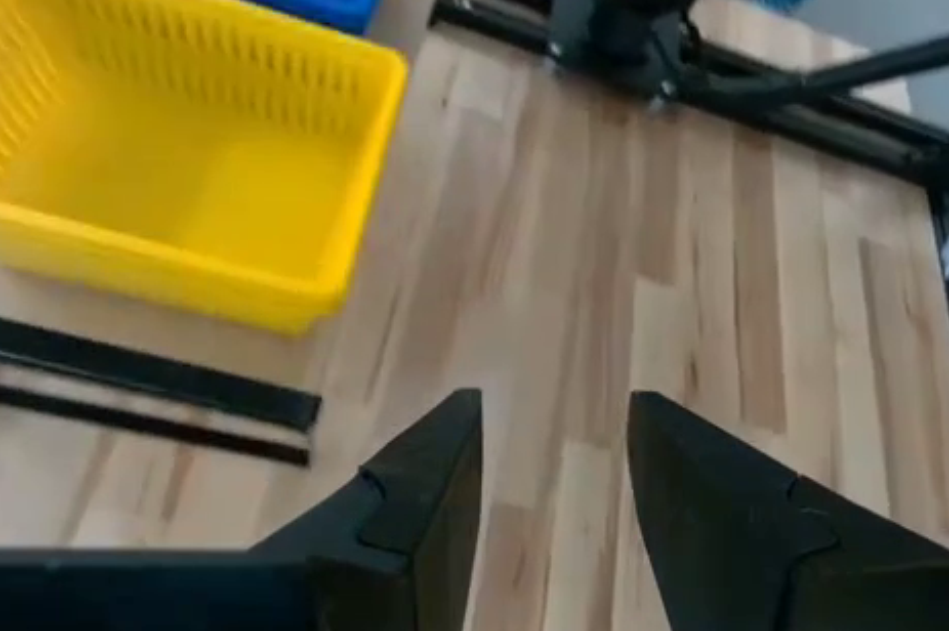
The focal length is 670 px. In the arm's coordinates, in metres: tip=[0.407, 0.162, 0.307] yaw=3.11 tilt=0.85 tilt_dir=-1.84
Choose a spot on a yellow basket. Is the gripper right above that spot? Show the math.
Yellow basket: pixel (130, 128)
Spot straight below the gripper: (386, 583)
Error right in the picture ≈ -0.141 m
Error up in the picture ≈ 0.172 m
Picture right, in the arm's axes = (cos(yaw), sin(yaw)) = (cos(3.11), sin(3.11)) = (-1.000, 0.032)
Picture up, in the arm's axes = (-sin(yaw), cos(yaw)) = (-0.032, -1.000)
Move = error right × picture right + error up × picture up = -0.141 × (-1.000, 0.032) + 0.172 × (-0.032, -1.000) = (0.135, -0.177) m
Target = tip + move = (0.407, 0.162) + (0.135, -0.177) = (0.542, -0.015) m
Length of the move = √(0.135² + (-0.177)²) = 0.223 m
Lined up (within 0.02 m)? 0.223 ≥ 0.02, so no
